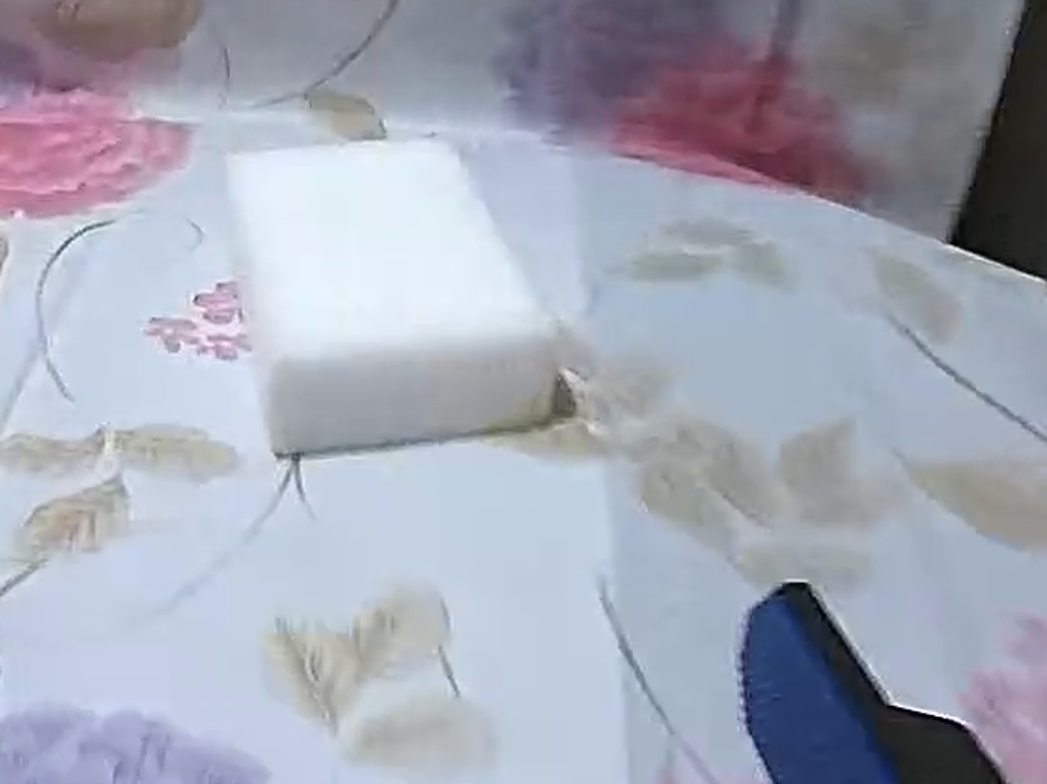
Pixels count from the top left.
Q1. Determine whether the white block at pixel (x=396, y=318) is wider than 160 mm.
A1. No

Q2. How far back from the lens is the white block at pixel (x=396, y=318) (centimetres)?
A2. 27.0 cm

